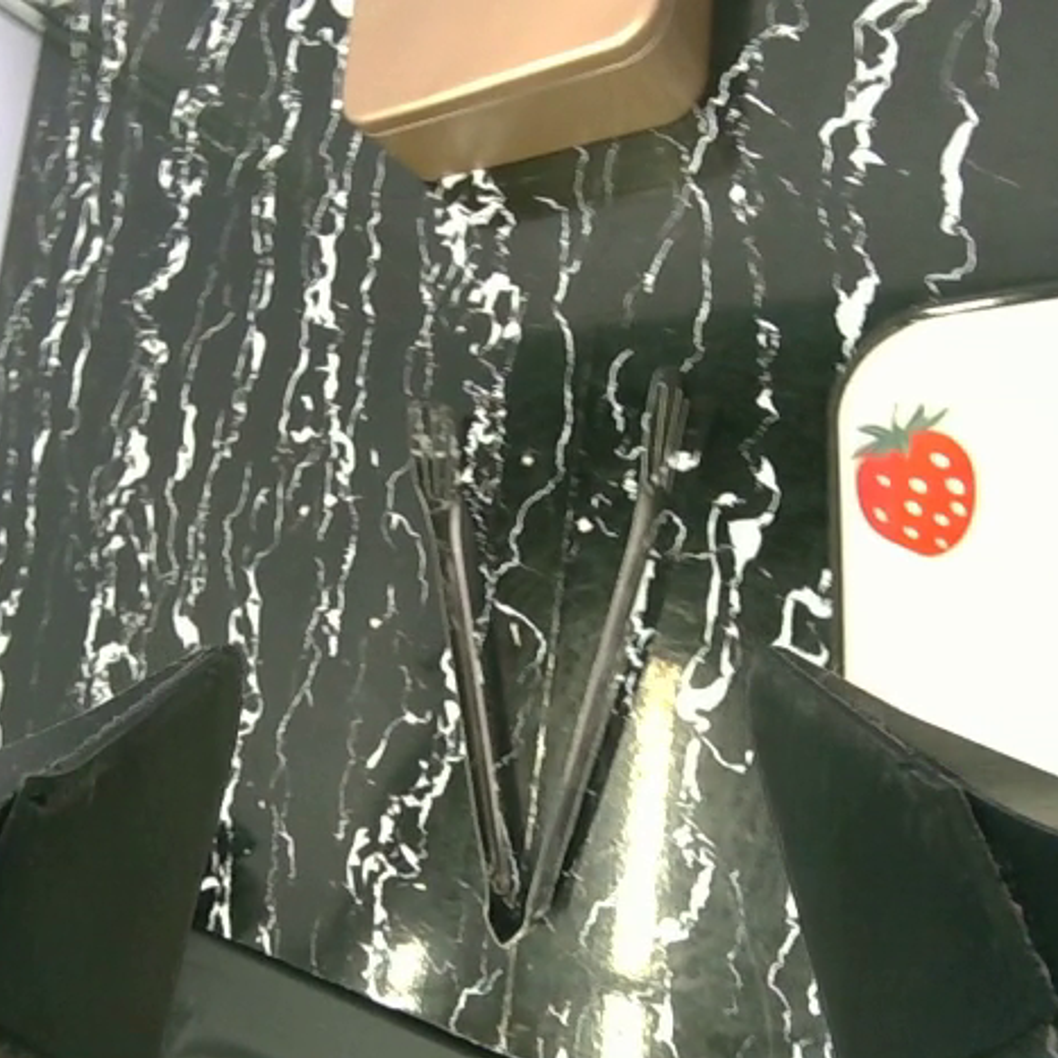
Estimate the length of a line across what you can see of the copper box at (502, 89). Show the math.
Actual size ~ 18.7 cm
Opposite edges: (345, 89), (701, 89)
Size in pixels = 701 - 345 = 356 px
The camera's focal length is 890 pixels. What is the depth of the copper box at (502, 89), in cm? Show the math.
Depth = focal length * actual size / size in pixels = 890 * 18.7 / 356 = 46.8 cm
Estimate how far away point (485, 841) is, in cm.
44.1
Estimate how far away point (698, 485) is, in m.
0.411
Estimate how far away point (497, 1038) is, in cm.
42.5
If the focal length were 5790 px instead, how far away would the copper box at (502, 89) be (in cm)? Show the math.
Depth = focal length * actual size / size in pixels = 5790 * 18.7 / 356 = 304.1 cm
